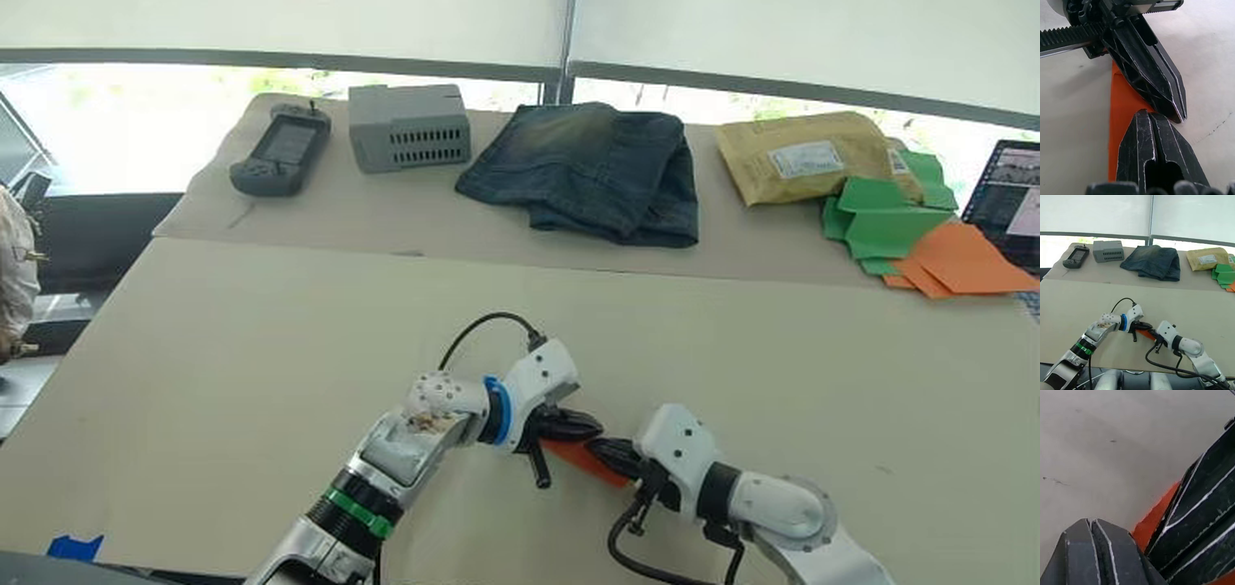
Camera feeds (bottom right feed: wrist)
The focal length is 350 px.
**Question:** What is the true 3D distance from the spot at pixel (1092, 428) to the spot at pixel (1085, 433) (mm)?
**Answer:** Around 4 millimeters.

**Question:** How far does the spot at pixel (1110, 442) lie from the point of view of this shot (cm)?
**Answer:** Maybe 13.6 centimeters.

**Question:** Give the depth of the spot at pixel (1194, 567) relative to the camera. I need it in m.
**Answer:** Close to 0.088 meters.

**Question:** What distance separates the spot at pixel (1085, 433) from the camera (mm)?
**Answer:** It's about 136 millimeters away.

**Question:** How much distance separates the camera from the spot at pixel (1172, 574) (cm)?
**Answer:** That's 9.0 centimeters.

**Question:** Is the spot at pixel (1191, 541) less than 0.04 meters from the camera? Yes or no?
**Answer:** No.

